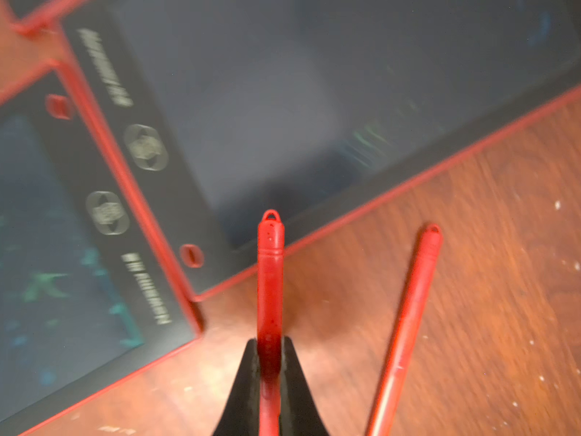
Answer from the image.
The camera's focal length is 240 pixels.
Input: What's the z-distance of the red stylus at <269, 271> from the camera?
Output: The camera is 85 mm from the red stylus at <269, 271>.
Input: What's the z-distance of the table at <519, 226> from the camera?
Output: The camera is 122 mm from the table at <519, 226>.
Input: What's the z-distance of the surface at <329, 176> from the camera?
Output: The camera is 116 mm from the surface at <329, 176>.
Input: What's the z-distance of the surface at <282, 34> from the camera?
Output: The camera is 111 mm from the surface at <282, 34>.
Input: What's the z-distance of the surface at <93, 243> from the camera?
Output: The camera is 113 mm from the surface at <93, 243>.
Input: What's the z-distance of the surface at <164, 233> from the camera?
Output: The camera is 114 mm from the surface at <164, 233>.
